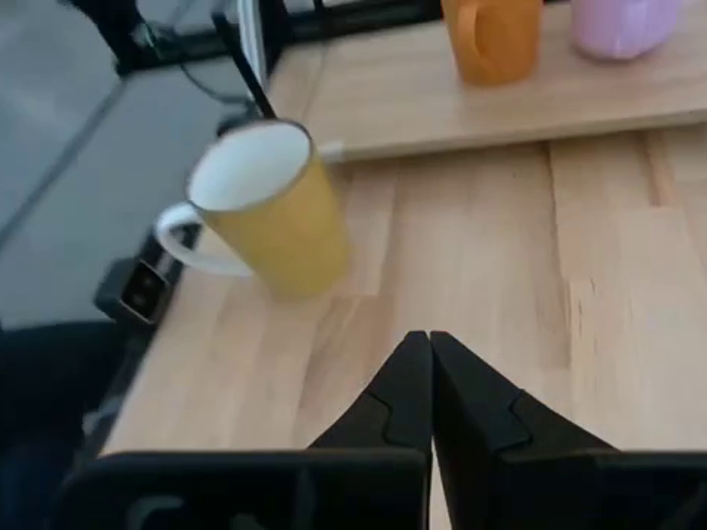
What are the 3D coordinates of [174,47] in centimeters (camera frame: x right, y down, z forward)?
(-26.3, -32.1, 72.9)

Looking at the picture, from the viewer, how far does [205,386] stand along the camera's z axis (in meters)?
0.38

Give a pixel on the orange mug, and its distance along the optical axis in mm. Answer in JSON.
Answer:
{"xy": [494, 36], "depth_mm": 377}

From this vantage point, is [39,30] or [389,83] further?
[39,30]

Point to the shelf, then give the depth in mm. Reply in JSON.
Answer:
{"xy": [688, 74], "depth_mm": 367}

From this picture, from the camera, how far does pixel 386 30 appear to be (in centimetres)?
62.8

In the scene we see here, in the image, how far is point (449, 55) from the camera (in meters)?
0.48

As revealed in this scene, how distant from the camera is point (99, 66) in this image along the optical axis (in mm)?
2868

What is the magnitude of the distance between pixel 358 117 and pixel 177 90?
2276 mm

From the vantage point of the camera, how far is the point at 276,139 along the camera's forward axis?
0.35 metres

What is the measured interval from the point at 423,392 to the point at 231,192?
290mm

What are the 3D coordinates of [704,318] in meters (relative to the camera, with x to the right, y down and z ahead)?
(0.229, 0.035, 0.294)

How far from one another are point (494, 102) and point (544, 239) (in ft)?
0.44

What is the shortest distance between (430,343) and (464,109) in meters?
0.36

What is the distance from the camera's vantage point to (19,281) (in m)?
1.85

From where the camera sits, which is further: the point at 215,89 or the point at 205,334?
the point at 215,89

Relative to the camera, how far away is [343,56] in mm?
531

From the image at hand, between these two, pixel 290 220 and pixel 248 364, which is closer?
pixel 290 220

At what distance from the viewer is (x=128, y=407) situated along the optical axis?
1.269 feet
